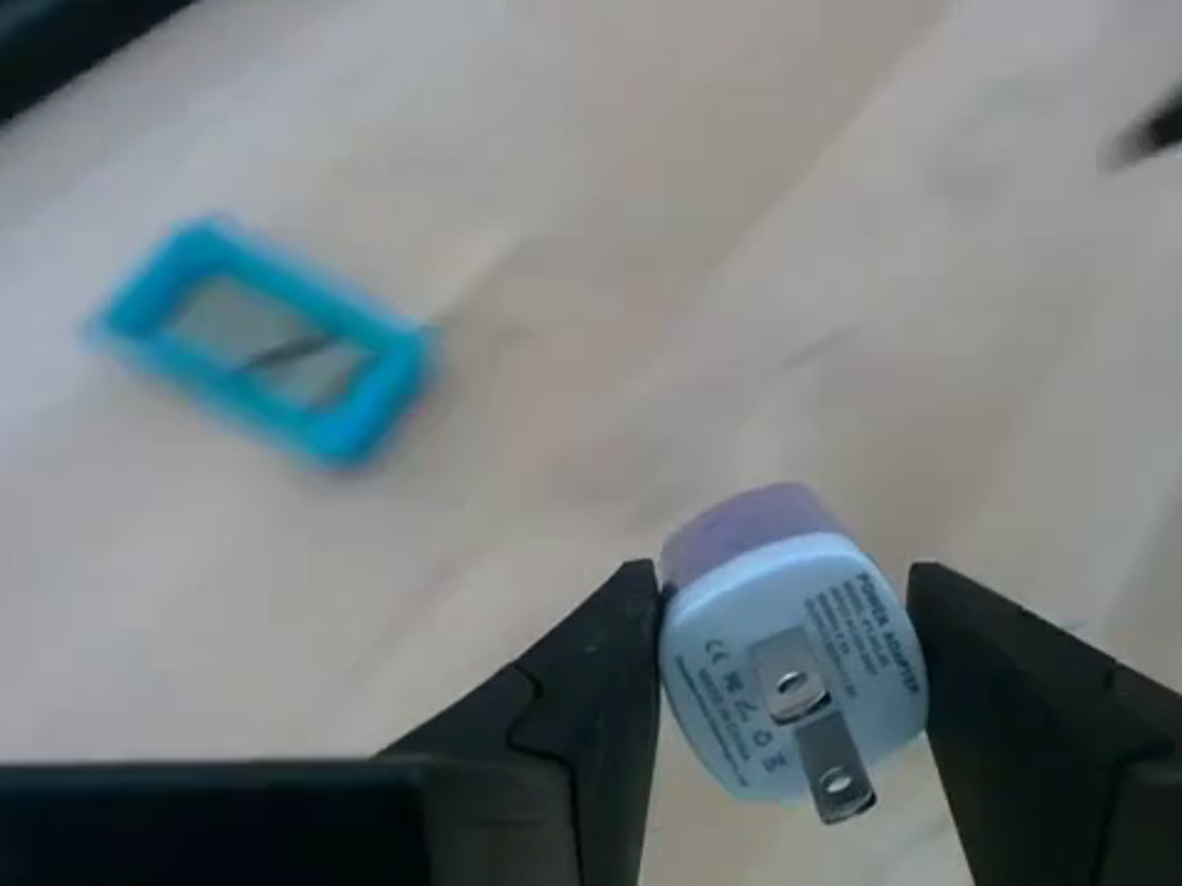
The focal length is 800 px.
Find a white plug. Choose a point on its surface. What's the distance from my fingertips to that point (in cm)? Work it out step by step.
Where the fingertips would meet: at (782, 591), depth ~ 11.0 cm
White plug: at (791, 668), depth ~ 9.1 cm
Ahead = object depth - fingertip depth = 9.1 - 11.0 = -1.9 cm
Right of the fingertips ~ -0.1 cm
Down from the fingertips ~ 0.6 cm
Straight-line distance = sqrt(ahead**2 + right**2 + down**2) = sqrt((-1.9)**2 + (-0.1)**2 + 0.6**2) = 2.0 cm
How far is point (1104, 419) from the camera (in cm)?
22.6
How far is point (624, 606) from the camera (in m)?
0.09
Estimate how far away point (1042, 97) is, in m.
0.26
